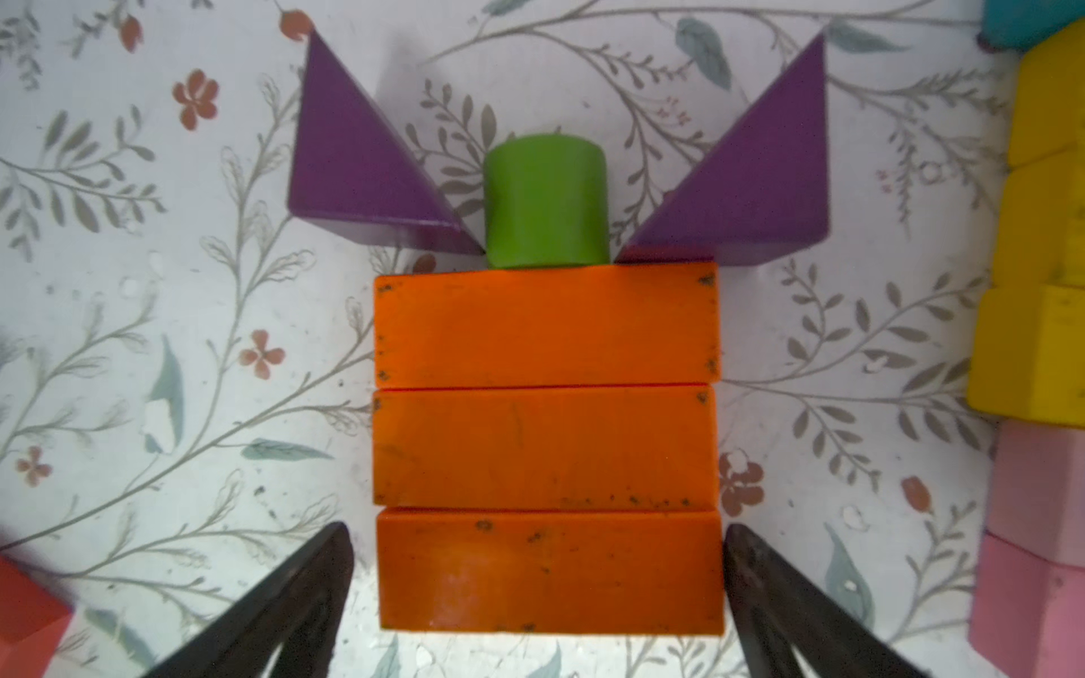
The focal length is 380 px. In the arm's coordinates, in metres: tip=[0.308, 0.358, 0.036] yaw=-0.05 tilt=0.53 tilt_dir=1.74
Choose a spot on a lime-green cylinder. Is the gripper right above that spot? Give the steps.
Lime-green cylinder: pixel (546, 203)
Going straight down, the gripper lands at: (542, 542)
Error right in the image: about 0.001 m
Error up in the image: about 0.080 m
Image right, in the arm's axes = (cos(yaw), sin(yaw)) = (cos(-0.05), sin(-0.05)) = (0.999, -0.050)
Image up, in the arm's axes = (-sin(yaw), cos(yaw)) = (0.050, 0.999)
Move = error right * image right + error up * image up = 0.001 * (0.999, -0.050) + 0.080 * (0.050, 0.999) = (0.005, 0.080) m
Target = tip + move = (0.308, 0.358) + (0.005, 0.080) = (0.313, 0.438) m
Distance to move = sqrt(0.005^2 + 0.080^2) = 0.080 m
Lined up (within 0.02 m)? 0.080 >= 0.02, so no
